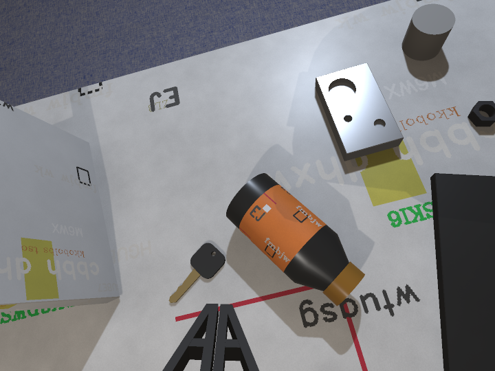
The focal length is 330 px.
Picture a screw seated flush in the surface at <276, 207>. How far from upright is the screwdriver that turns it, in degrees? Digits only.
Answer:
12
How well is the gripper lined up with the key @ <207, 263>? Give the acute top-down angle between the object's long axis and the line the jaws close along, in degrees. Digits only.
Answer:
49
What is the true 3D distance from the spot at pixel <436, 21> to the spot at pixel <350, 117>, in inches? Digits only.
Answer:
4
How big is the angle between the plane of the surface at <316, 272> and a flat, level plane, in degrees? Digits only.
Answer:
39
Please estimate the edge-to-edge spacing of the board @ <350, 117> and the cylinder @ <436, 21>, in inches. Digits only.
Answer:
2
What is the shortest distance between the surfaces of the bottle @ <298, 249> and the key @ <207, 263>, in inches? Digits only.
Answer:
1
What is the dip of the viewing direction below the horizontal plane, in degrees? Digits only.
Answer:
68
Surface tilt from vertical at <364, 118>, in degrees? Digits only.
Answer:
90
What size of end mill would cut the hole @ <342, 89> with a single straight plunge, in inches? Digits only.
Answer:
1
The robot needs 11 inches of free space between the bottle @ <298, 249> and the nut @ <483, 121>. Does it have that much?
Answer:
No.
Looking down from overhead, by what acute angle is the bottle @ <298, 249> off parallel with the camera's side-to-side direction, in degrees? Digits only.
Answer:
45
